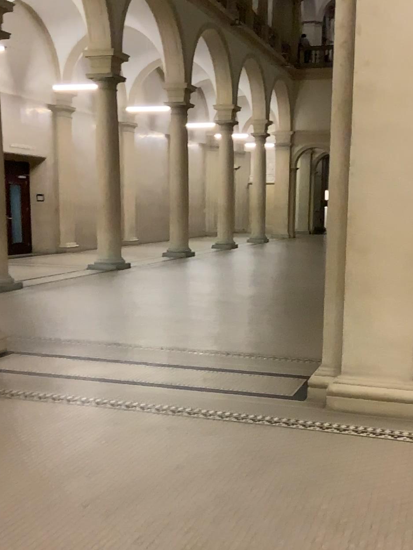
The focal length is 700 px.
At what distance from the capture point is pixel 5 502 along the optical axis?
3572mm

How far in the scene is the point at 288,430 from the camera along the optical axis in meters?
4.74

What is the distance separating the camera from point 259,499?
360cm

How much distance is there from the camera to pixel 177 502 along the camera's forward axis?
356 cm

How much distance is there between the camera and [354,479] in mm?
3843

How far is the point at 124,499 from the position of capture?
3602 millimetres

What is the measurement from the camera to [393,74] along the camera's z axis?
4.88m

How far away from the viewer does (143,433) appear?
4.66 metres
